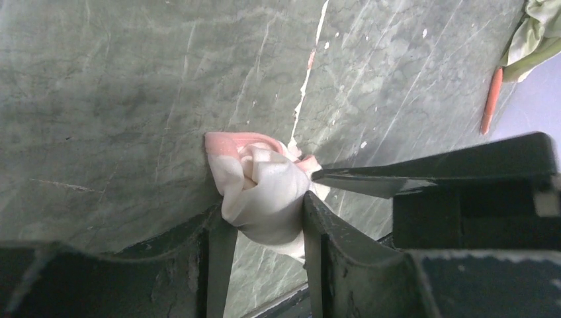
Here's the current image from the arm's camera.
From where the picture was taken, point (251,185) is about 12.3 cm away.
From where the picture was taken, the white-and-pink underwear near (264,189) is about 11.9 cm away.
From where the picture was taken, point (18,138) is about 8.2 cm away.
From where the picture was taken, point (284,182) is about 12.5 cm away.
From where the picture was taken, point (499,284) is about 3.1 cm away.
